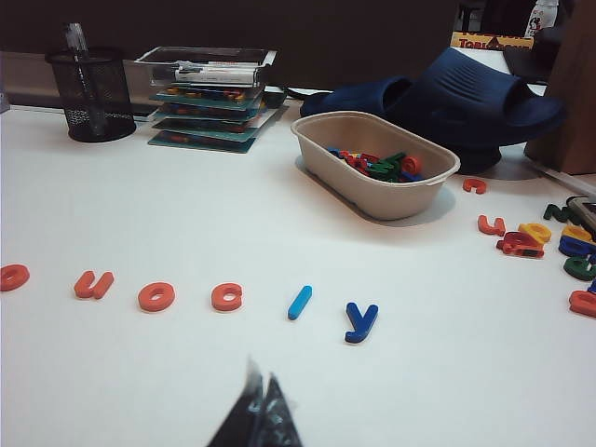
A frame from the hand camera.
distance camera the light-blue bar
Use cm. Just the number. 30.4
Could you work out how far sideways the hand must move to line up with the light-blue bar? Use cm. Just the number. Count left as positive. -0.3
